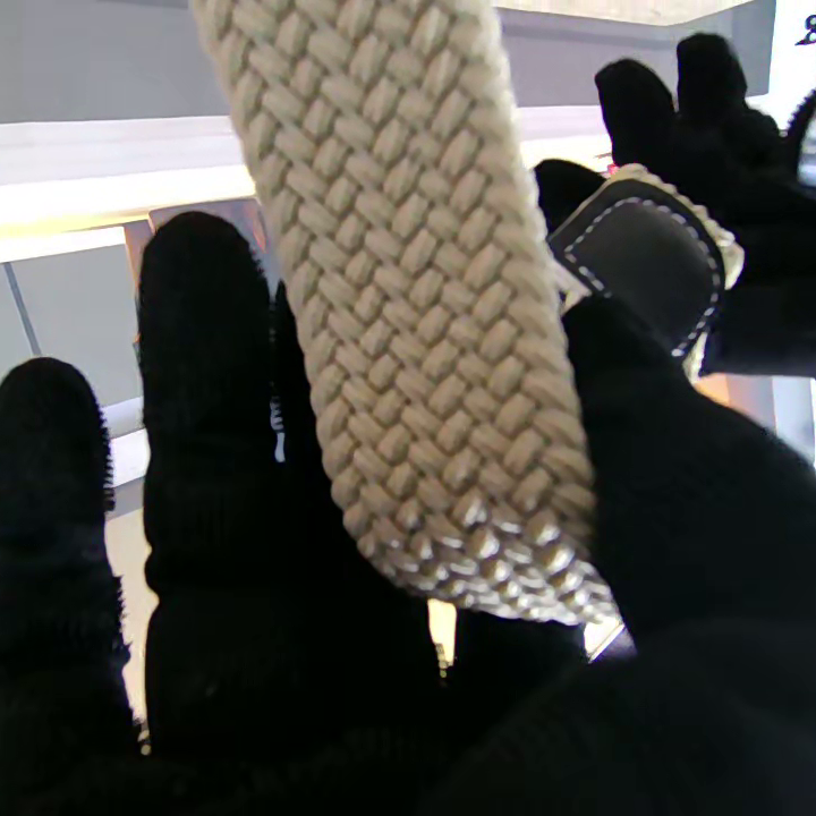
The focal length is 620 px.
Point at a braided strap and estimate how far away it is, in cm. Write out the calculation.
Position in the image: (366, 81)
Opposite edges: (299, 332), (553, 272)
Span in the image = √((553 - 299)² + (332 - 272)²) = 261 px
True span ≈ 3.0 cm
Depth = focal length · true span / span in the image = 620 · 3.0 / 261 = 7.1 cm
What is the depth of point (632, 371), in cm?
7.4
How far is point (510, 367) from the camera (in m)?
0.07
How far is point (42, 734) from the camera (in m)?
0.08
